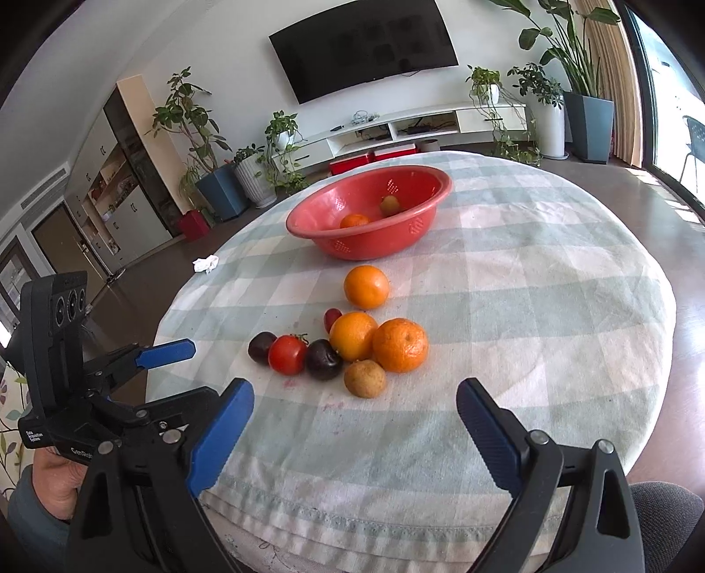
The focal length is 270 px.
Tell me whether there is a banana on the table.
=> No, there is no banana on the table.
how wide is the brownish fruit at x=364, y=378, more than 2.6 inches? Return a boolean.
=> False
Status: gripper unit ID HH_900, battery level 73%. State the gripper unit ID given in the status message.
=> The unit ID is HH_900.
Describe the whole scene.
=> A table with a pale checkered cloth holds a group of round fruits, a tomato and a red bowl with more fruit inside. Dark gripper jaws with blue pads reach in from the edge of the view. Behind the table is a bright room with potted plants, a low white cabinet and a large wall-mounted screen.
